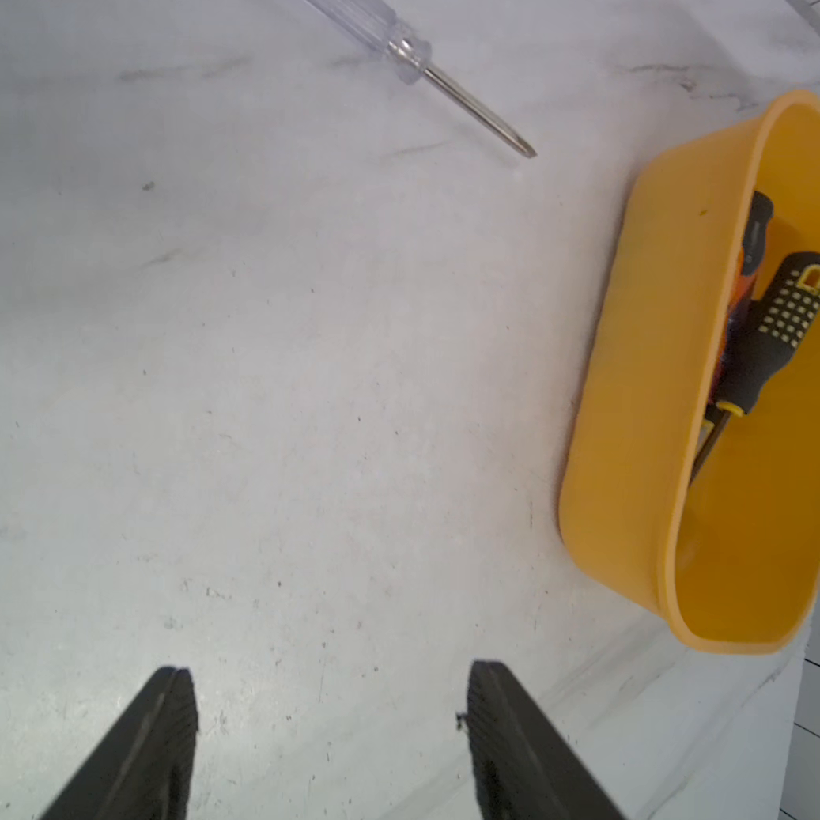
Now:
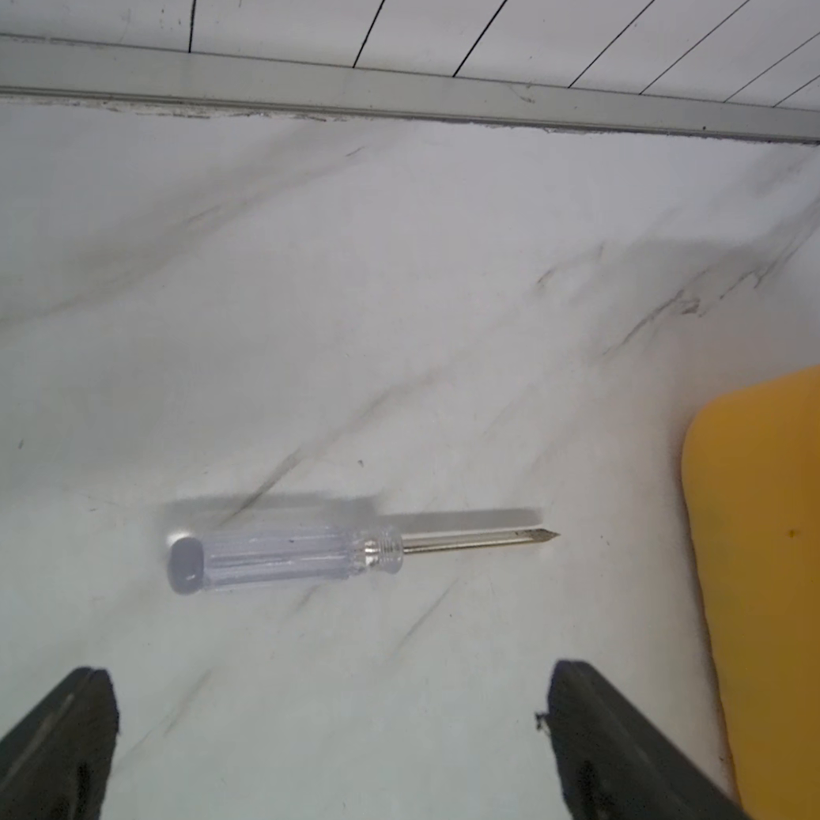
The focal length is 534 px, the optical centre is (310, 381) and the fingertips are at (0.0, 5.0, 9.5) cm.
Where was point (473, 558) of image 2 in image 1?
[469, 132]
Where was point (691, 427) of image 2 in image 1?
[648, 165]
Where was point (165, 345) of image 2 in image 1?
out of view
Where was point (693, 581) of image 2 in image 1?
[605, 275]
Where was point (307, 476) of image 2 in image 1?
out of view
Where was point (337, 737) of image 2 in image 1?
[326, 181]
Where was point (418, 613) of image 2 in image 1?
[413, 143]
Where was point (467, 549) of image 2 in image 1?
[471, 115]
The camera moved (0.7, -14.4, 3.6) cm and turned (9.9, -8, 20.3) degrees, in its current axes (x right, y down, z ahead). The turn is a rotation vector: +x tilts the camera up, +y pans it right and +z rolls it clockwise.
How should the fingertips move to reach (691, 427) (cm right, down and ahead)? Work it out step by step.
Same point in image 1: (648, 165)
Lens distortion: small
Corrected for the turn = (648, 165) rotated by (-9.9, 8, -20.3) degrees = (645, 135)
Shift in y = 135 - 427 = -292 px
Pixels from centre = 135 - 381 = -246 px
Depth = (focal length × move down - pixels from centre × move ahead) / shift = (534 × (-14.4) - (-246) × 3.6) / (-292) = (-7689.6 - (-885.6)) / (-292) = -6804 / (-292) = 23.3 cm
Right of the camera = (x - centre x) × depth / focal length = (691 - 310) × 23.3 / 534 = 16.6 cm
Down from the camera = (y - centre y) × depth / focal length = (427 - 381) × 23.3 / 534 = 2.0 cm
From the fingertips = (right, down, depth) - fingertips = (16.6, 2.0, 23.3) - (0.0, 5.0, 9.5) = (16.6, -3.0, 13.8) cm
Between the fingers? no
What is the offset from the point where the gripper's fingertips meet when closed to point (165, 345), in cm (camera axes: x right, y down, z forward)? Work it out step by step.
Same point in image 1: out of view, so can't triangulate
Estimated depth ≈ 17.7 cm
Right of the camera = (x - centre x) × depth / focal length = (165 - 310) × 17.7 / 534 = -4.8 cm
Down from the camera = (y - centre y) × depth / focal length = (345 - 381) × 17.7 / 534 = -1.2 cm
From the fingertips = (right, down, depth) - fingertips = (-4.8, -1.2, 17.7) - (0.0, 5.0, 9.5) = (-4.8, -6.2, 8.2) cm
Between the fingers? no
